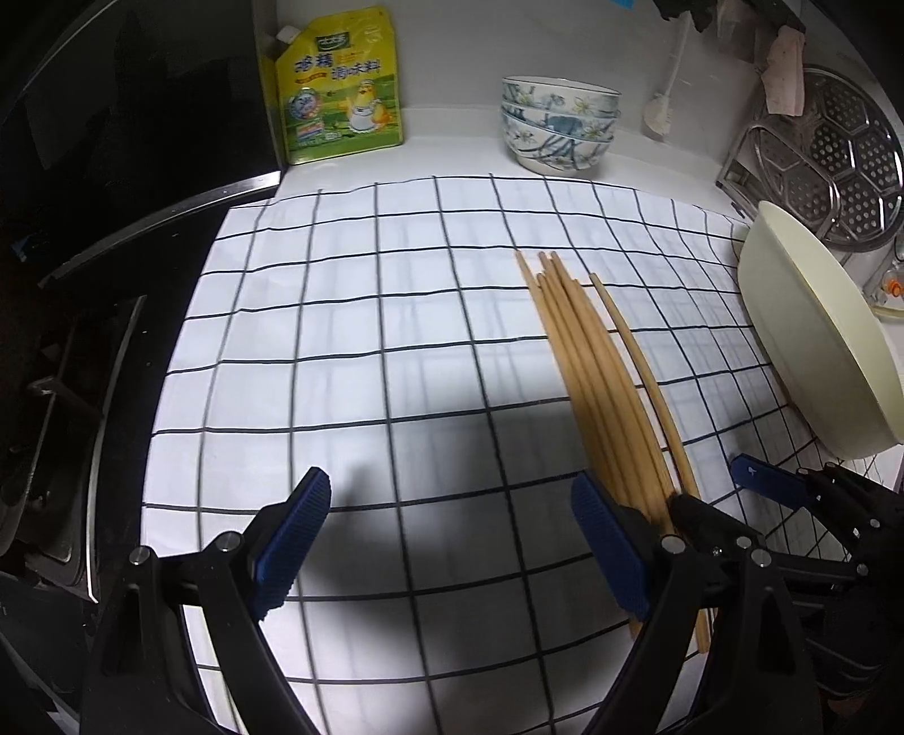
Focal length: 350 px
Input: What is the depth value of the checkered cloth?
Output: Around 0.180 m.
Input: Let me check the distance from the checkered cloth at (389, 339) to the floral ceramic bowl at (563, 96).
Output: Looks like 0.247 m.
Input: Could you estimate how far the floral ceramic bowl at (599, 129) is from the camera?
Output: Somewhere near 0.229 m.
